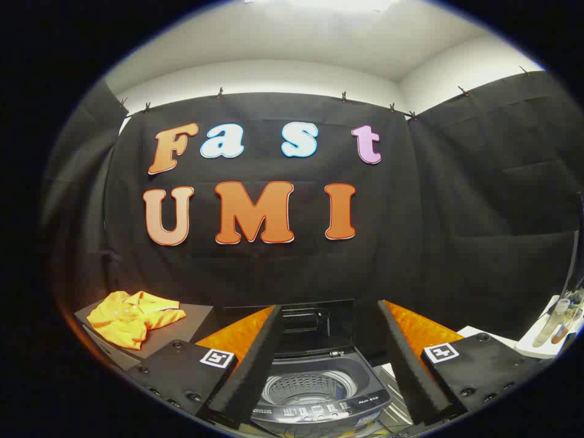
The dark box at pixel [193, 316] has a depth from the camera of 439 millimeters.
The distance separating the dark box at pixel [193, 316] and the spot at pixel [353, 295] is roughly 866 millimeters.
As the crow flies, the spot at pixel [354, 83] to the spot at pixel [177, 318] is 2149 millimeters.
The scene depth at the spot at pixel [432, 147] is 1040 millimeters.
The distance from the camera to the spot at pixel [353, 295] is 1008 millimeters.
Judging by eye, the spot at pixel [333, 130] is 1125 millimeters from the camera.
Between the spot at pixel [177, 318] and the spot at pixel [354, 83], the one more in the foreground is the spot at pixel [177, 318].
From the lens, the spot at pixel [474, 264] is about 733 millimeters away.
